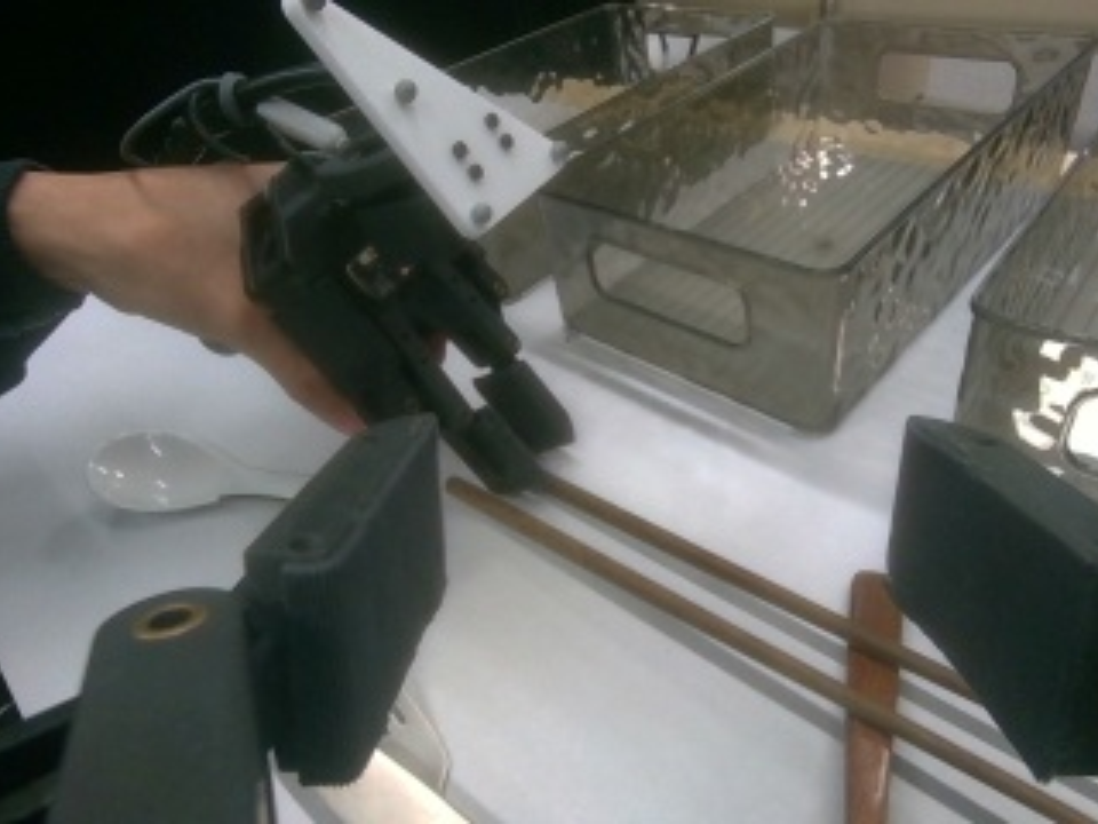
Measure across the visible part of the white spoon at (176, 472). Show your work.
Physical size ≈ 8.3 cm
Endpoints: (87, 472), (276, 472)
Apparent size = 276 - 87 = 189 px
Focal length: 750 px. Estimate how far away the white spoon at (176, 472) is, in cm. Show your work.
Depth = focal length · physical size / apparent size = 750 · 8.3 / 189 = 32.9 cm
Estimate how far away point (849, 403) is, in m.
0.30
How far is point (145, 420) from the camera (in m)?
0.37
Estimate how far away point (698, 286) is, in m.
0.32
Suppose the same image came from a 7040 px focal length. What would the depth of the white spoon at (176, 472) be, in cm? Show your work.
Depth = focal length · physical size / apparent size = 7040 · 8.3 / 189 = 309.2 cm
